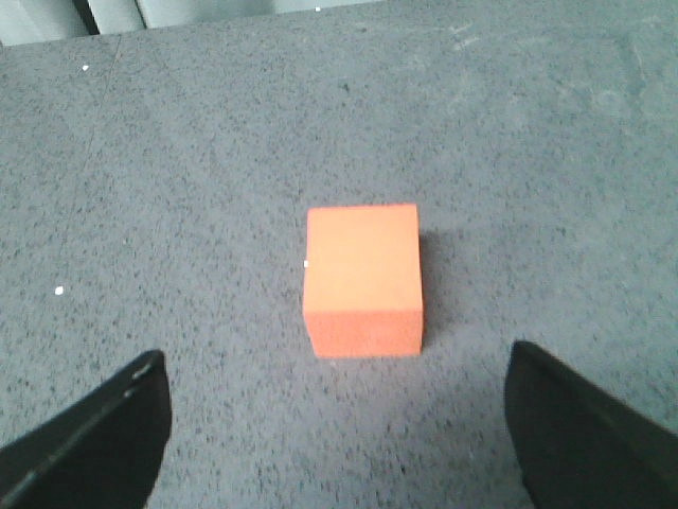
50 cm: is the spot at x=219, y=264 farther than that from the camera? Format: JSON
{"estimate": false}
How far is the spot at x=546, y=331 from where the picture was taken? I need it in centimetres. Round it. Format: JSON
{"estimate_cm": 30}
Can you tell how far the spot at x=405, y=60 is from the camera? I need it in centimetres. Round it. Format: JSON
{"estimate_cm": 44}
quick q: the spot at x=245, y=404 under 20 cm from the cam? Format: JSON
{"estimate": false}
Camera distance of the spot at x=288, y=118? I need it in centimetres. Round it. Format: JSON
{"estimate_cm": 41}
please estimate depth for the spot at x=432, y=165
I need it in centimetres. Round it. Format: JSON
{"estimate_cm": 37}
Roughly how far is the spot at x=219, y=156 from the spot at x=405, y=60 in the actual scene? I need it in centimetres. Round it. Format: JSON
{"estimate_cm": 17}
Taking depth into account, what's the distance between the spot at x=546, y=331 and the spot at x=288, y=118? I need it in centimetres. Round it. Format: JSON
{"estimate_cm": 24}
